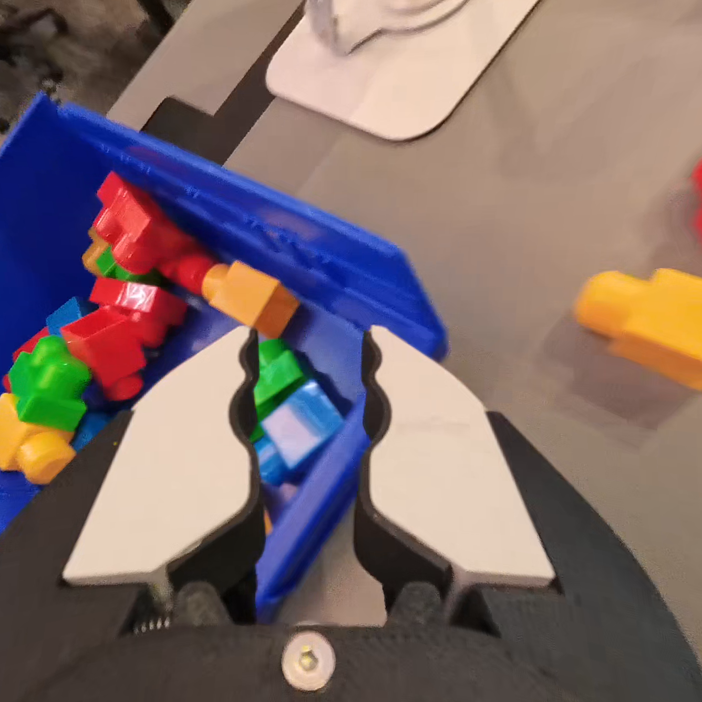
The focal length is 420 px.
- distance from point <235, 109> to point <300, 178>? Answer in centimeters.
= 10.7
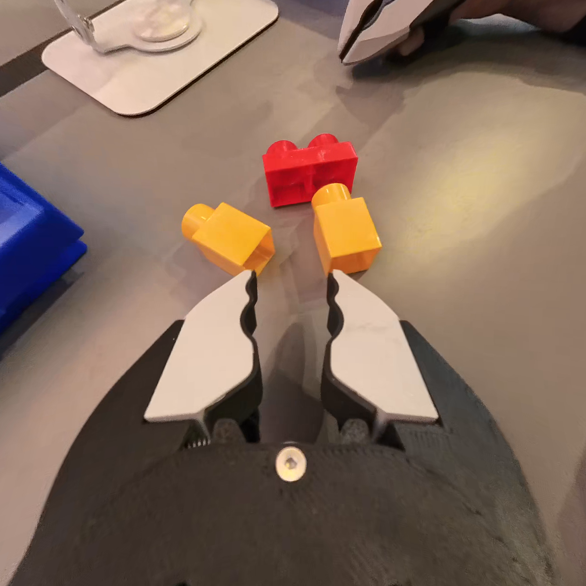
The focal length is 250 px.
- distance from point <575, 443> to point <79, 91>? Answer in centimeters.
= 47.7
